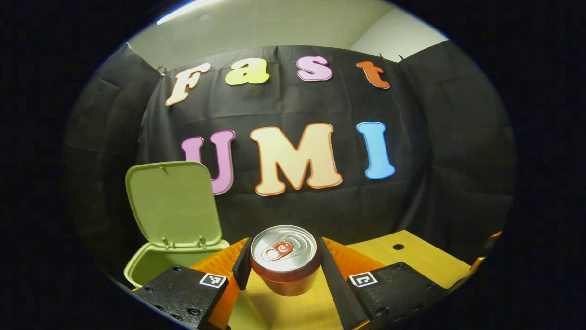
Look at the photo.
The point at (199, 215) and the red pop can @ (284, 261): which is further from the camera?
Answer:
The point at (199, 215).
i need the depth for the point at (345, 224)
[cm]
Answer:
Approximately 62.1 cm.
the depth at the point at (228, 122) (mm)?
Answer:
Approximately 606 mm.
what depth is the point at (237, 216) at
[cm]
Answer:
Approximately 61.7 cm.
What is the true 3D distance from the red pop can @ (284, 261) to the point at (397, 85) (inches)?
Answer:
Approximately 41.5 in.
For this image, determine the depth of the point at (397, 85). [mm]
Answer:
Approximately 646 mm.
